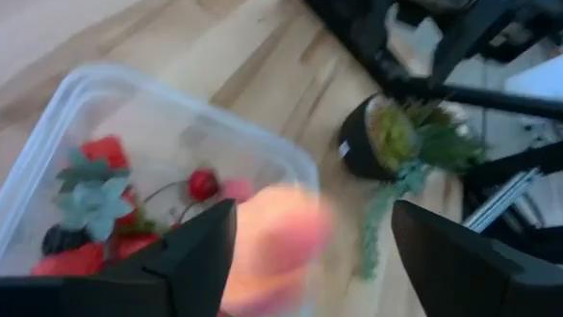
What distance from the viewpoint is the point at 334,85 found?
1.483 feet

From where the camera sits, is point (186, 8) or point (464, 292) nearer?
point (464, 292)

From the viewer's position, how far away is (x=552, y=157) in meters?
0.452

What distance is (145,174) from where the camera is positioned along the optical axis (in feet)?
0.828

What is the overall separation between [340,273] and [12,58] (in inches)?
13.71

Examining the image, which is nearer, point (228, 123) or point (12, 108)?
point (12, 108)

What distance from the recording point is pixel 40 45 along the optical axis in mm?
258

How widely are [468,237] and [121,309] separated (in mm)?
75

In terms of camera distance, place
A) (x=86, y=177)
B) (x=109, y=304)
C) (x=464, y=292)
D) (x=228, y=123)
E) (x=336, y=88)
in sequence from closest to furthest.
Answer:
(x=109, y=304) < (x=464, y=292) < (x=86, y=177) < (x=228, y=123) < (x=336, y=88)

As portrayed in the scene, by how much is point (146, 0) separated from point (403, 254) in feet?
1.169

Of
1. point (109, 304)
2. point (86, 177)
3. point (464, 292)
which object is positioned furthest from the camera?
point (86, 177)

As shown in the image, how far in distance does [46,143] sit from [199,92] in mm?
150

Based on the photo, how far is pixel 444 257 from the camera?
77mm

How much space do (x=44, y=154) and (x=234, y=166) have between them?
0.501 ft

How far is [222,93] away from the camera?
0.334 meters

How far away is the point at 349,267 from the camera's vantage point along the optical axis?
342 mm

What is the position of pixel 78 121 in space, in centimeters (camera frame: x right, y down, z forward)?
(-15.5, -2.8, 23.9)

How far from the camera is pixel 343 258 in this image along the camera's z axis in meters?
0.343

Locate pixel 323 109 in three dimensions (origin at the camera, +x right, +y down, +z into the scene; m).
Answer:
(0.057, -0.066, 0.416)

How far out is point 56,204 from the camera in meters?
0.210

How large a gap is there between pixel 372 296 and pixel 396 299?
4.1cm

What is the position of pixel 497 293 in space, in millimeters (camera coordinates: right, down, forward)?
(43, 27, 60)

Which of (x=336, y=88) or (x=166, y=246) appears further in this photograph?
(x=336, y=88)
